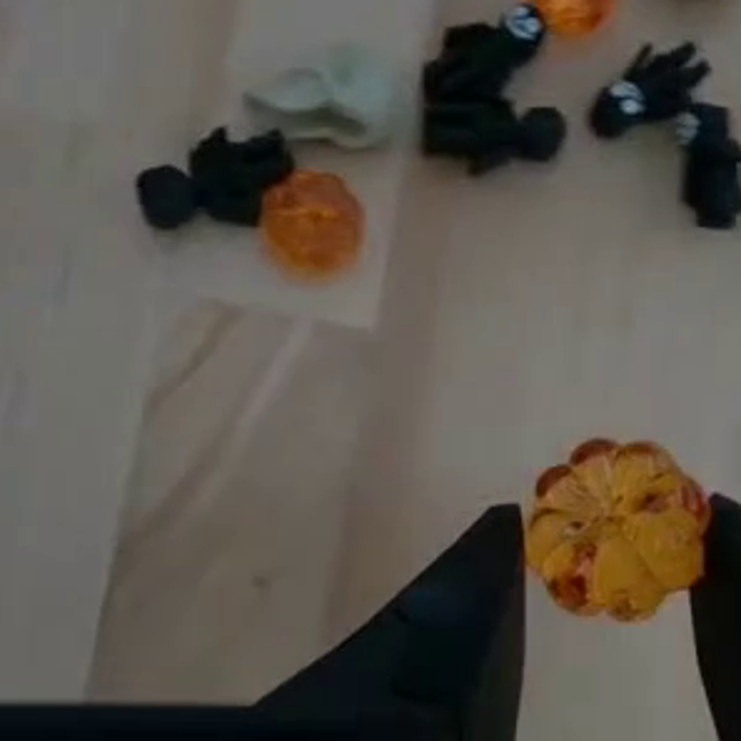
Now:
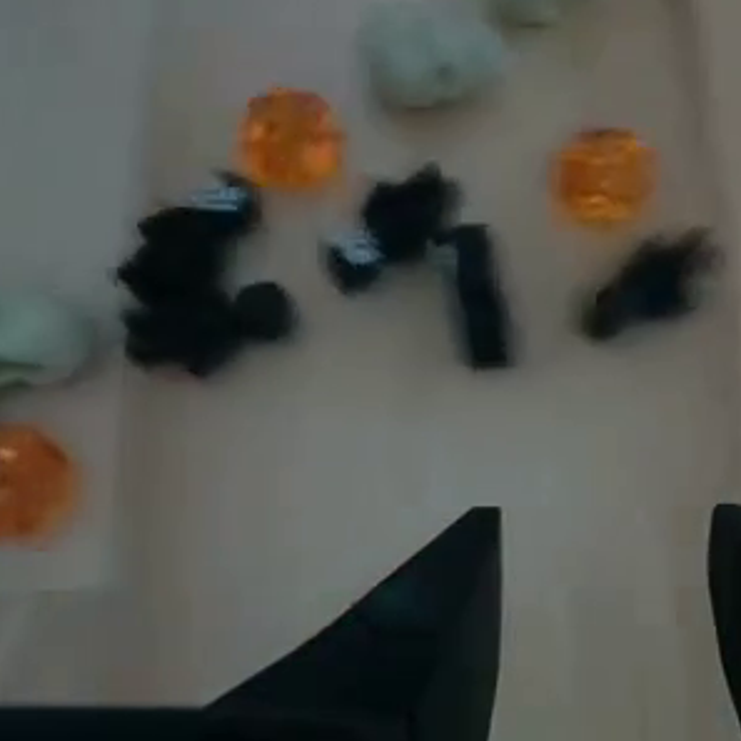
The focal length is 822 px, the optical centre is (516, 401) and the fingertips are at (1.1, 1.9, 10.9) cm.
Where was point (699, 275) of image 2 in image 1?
out of view
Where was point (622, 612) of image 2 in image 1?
out of view
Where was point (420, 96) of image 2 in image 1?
out of view
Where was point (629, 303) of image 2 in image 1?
out of view
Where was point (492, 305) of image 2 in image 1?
[715, 178]
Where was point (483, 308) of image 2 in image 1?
[708, 179]
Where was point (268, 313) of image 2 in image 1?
[543, 136]
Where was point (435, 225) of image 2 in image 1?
[682, 97]
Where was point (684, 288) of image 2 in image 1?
out of view
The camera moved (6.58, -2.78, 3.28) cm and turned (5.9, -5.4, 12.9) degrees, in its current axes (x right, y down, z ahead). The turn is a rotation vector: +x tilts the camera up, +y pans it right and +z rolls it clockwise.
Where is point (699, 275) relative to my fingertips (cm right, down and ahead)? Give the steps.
Match in image 1: out of view, so can't triangulate
Depth by eye ≈ 19.0 cm
Right of the camera = (x - centre x) × depth / focal length = (699 - 516) × 19.0 / 822 = 4.2 cm
Down from the camera = (y - centre y) × depth / focal length = (275 - 401) × 19.0 / 822 = -2.9 cm
From the fingertips = (right, down, depth) - fingertips = (4.2, -2.9, 19.0) - (1.1, 1.9, 10.9) = (3.1, -4.8, 8.1) cm
If I closed now, would that point be between the fingertips? no
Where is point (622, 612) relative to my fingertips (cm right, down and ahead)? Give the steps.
Match in image 1: out of view, so can't triangulate
Depth by eye ≈ 17.1 cm
Right of the camera = (x - centre x) × depth / focal length = (622 - 516) × 17.1 / 822 = 2.2 cm
Down from the camera = (y - centre y) × depth / focal length = (612 - 401) × 17.1 / 822 = 4.4 cm
From the fingertips = (right, down, depth) - fingertips = (2.2, 4.4, 17.1) - (1.1, 1.9, 10.9) = (1.1, 2.5, 6.2) cm
If I closed now, would that point be between the fingertips? no
